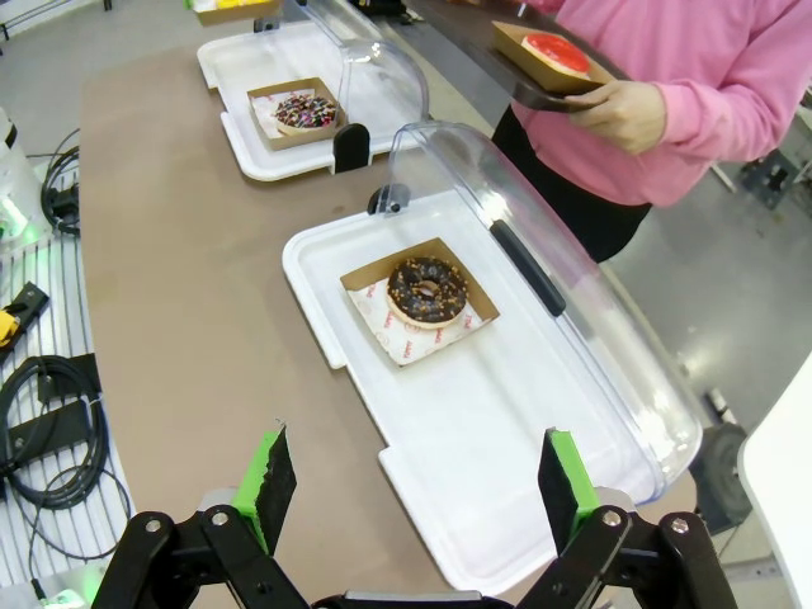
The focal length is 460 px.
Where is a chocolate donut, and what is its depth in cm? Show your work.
Pixel: (426, 291)
Edge pixels: (387, 293), (466, 293)
Span in the image = 466 - 387 = 79 px
Actual span ≈ 9.1 cm
Depth = focal length * actual span / span in the image = 460 * 9.1 / 79 = 53.0 cm
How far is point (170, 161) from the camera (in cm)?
60.9
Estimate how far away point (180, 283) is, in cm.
51.4
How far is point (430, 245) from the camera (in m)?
0.561
